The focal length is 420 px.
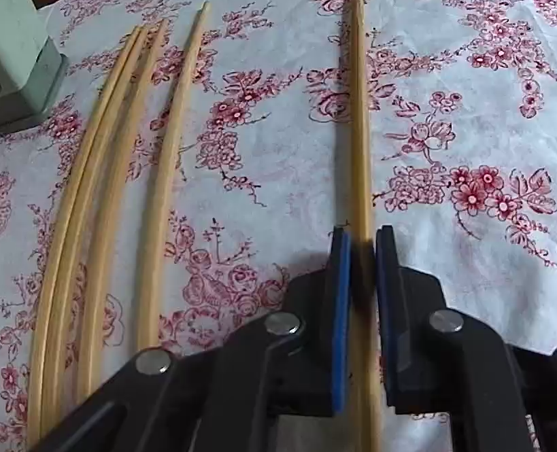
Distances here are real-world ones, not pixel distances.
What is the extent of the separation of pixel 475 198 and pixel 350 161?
0.048 m

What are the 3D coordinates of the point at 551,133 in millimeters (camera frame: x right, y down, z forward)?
(109, -34, 139)

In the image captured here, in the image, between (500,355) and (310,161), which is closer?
(500,355)

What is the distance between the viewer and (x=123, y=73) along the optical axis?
199mm

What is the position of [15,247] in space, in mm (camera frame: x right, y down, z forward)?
(-119, 16, 162)

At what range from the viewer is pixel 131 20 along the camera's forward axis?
235mm

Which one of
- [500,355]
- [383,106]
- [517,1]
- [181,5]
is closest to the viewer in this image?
[500,355]

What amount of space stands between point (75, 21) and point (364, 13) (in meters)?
0.209

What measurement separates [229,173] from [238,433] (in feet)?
0.368

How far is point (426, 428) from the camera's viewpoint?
0.339ft

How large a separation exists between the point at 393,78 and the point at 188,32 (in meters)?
0.121

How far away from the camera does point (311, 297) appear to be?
0.098m

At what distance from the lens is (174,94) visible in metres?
0.179

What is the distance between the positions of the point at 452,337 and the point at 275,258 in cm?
7.3

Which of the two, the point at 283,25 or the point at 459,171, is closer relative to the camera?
the point at 459,171

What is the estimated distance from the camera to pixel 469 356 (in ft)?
0.226

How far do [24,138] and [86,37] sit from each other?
8.5 centimetres

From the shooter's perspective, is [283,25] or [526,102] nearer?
[526,102]

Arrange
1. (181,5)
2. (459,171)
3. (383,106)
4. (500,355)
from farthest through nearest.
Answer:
(181,5) → (383,106) → (459,171) → (500,355)

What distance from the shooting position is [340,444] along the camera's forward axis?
10.6 cm

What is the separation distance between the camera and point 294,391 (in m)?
0.074

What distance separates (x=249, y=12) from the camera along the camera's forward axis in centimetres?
21.4

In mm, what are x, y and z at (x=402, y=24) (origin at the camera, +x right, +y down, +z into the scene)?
(61, -102, 188)
